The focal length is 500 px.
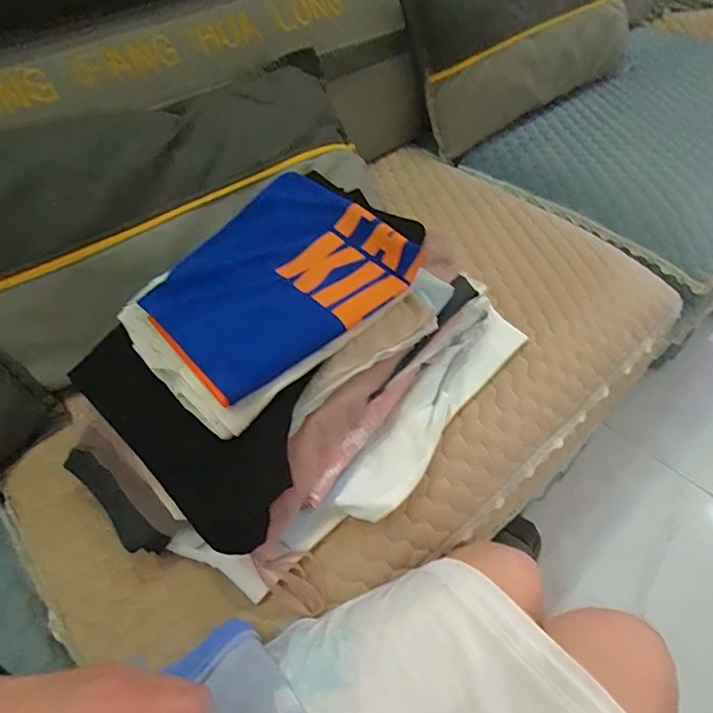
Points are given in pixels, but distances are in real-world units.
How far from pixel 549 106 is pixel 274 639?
3.850 ft

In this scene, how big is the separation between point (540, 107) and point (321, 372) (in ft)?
3.094

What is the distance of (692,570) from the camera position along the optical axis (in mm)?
904

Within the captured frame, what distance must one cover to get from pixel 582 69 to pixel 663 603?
1137mm

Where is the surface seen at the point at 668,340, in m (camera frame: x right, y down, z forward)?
(0.665, -0.033, 1.061)

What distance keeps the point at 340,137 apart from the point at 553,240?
40.0cm

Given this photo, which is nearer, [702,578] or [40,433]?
[40,433]

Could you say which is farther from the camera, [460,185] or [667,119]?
[667,119]

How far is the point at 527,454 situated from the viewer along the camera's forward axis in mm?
634

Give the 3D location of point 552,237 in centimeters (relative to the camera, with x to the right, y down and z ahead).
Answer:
(33.1, -20.1, 84.1)

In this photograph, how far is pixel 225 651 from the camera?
1.391ft

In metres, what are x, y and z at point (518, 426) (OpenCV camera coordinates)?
(0.207, 0.089, 0.635)

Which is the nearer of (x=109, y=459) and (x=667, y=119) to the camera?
(x=109, y=459)

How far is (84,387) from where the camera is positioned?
2.014 ft

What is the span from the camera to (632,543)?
96.5cm

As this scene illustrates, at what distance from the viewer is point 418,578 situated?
0.434 meters

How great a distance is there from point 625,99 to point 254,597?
4.282 ft

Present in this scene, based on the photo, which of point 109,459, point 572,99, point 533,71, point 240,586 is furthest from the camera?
point 572,99

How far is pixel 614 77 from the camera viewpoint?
123.7cm

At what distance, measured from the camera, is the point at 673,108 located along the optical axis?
1.148 metres

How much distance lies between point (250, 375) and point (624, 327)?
0.563m

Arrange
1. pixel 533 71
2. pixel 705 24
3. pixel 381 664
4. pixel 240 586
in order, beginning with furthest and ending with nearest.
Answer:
pixel 705 24 → pixel 533 71 → pixel 240 586 → pixel 381 664

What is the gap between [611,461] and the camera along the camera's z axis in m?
1.023
